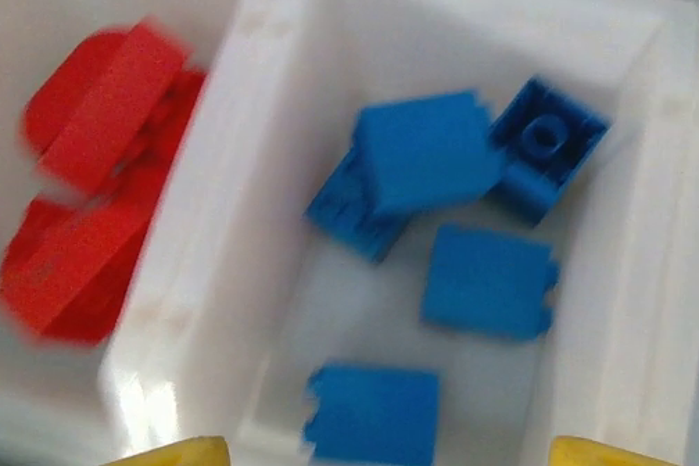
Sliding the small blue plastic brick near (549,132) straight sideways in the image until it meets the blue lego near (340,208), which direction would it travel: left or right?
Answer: Left.
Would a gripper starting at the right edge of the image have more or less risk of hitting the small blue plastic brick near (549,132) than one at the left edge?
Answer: More.
